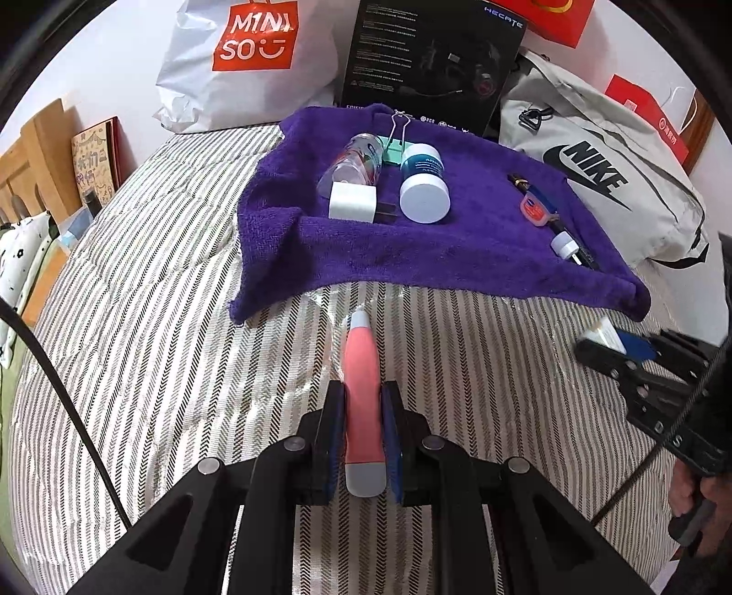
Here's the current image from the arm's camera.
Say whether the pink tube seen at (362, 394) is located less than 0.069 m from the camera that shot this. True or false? False
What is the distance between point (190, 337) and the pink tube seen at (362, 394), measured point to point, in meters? ~0.095 m
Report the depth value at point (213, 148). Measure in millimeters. ~235 mm
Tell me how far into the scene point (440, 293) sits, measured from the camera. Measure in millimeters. ~171 mm
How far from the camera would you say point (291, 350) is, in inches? ~5.4 in
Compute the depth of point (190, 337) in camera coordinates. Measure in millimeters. ~130 mm
